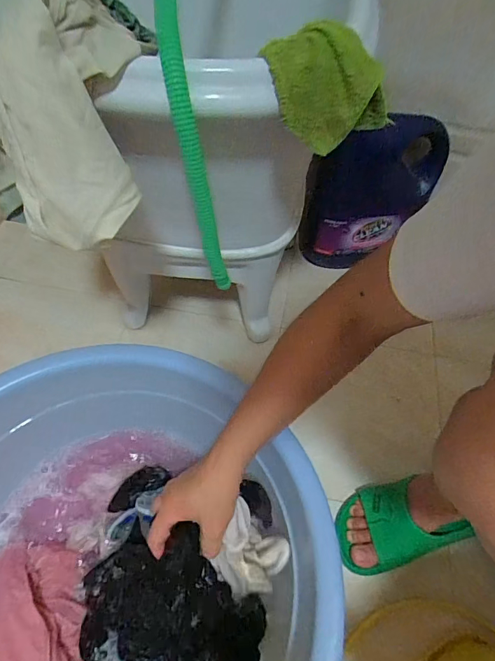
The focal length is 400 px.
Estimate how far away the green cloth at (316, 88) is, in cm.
35.5
